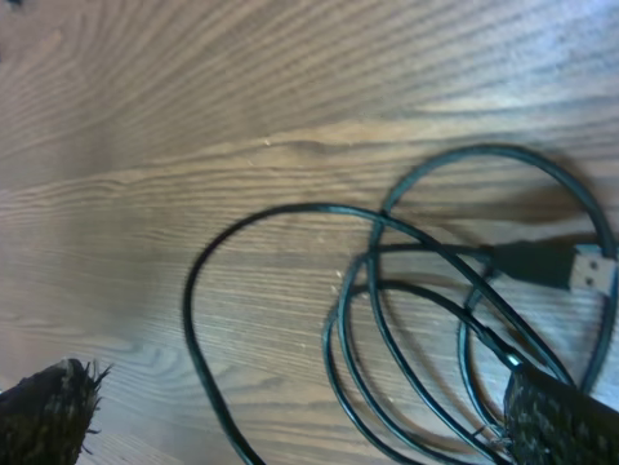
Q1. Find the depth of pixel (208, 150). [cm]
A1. 27.9cm

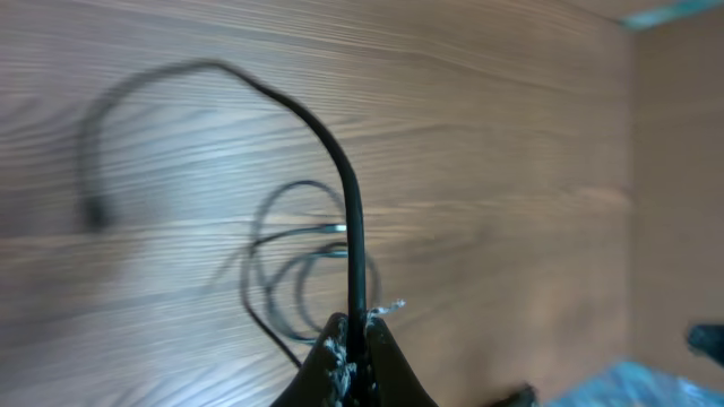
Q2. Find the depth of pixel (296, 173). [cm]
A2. 44.9cm

